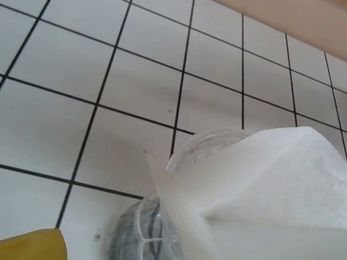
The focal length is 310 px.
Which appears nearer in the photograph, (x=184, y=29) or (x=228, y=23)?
(x=184, y=29)

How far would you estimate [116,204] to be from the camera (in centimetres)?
33.0

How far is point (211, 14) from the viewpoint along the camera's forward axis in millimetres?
550

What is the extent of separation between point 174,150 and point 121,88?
10.4cm

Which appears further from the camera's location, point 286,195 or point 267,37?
point 267,37

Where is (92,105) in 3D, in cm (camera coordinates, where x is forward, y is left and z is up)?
(37.8, 9.5, 2.9)

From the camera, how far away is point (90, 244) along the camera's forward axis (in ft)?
0.99

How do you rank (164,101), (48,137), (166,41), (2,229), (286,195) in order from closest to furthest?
(286,195) < (2,229) < (48,137) < (164,101) < (166,41)

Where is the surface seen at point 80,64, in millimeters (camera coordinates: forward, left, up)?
(401, 115, 82)

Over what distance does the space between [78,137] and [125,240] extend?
12.9 cm

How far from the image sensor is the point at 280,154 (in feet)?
0.51

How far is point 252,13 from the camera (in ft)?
1.92

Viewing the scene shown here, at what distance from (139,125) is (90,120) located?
0.187ft

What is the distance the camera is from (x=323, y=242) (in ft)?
0.48

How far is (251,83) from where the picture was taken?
0.50 m

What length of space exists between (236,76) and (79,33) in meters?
0.24

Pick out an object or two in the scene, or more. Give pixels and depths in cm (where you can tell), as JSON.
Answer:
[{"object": "filter", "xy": [284, 216], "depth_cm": 15.1}, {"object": "dripper", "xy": [142, 257]}]

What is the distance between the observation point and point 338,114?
54.2 cm
